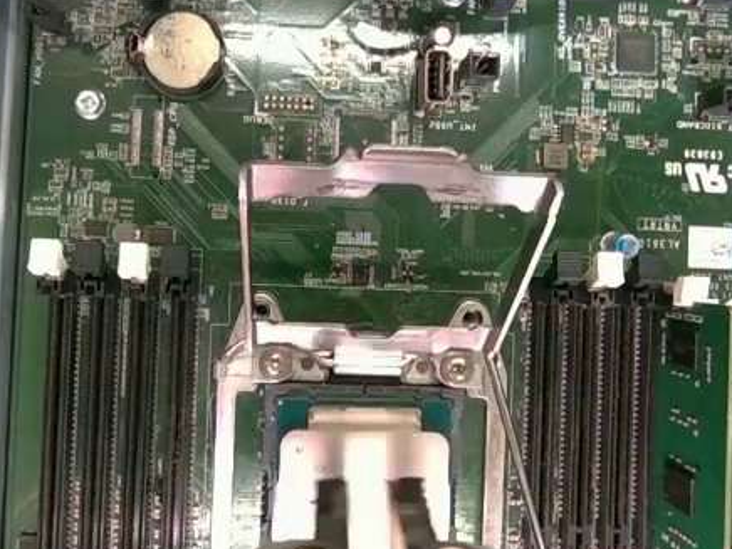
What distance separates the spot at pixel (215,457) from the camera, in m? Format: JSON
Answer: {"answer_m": 0.172}
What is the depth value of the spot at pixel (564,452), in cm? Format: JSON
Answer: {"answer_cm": 18.0}
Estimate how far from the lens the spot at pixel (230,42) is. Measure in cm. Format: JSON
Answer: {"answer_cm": 17.1}
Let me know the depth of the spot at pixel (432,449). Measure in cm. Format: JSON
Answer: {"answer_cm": 17.1}
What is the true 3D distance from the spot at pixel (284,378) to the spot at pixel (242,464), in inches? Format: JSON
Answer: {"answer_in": 1.0}
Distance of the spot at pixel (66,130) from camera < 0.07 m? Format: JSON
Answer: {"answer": false}
